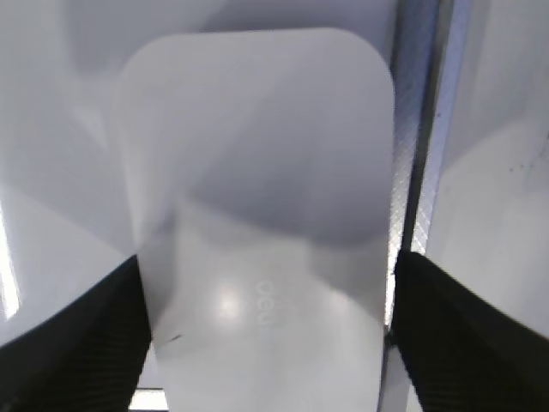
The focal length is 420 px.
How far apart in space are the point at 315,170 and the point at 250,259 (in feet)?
0.093

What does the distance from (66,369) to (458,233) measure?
13.6 centimetres

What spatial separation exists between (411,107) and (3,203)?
142 millimetres

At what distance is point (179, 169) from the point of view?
0.326 ft

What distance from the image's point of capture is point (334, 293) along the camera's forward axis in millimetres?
112

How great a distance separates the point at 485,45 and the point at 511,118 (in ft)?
0.088

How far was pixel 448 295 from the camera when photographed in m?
0.091

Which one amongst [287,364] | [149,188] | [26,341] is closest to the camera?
[26,341]

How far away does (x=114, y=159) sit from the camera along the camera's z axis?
142 mm

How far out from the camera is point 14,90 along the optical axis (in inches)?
5.22

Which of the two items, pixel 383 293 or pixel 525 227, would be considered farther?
pixel 525 227

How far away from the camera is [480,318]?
83mm

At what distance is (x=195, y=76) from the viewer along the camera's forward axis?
0.093 metres

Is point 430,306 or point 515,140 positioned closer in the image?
point 430,306

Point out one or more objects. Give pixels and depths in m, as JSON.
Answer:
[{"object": "eraser", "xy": [257, 172], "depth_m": 0.100}]

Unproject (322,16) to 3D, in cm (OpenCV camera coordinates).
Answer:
(1.3, -5.1, 12.4)

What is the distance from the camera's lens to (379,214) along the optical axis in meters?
0.105

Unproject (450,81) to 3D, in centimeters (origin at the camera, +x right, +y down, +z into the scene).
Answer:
(5.5, -3.4, 13.3)
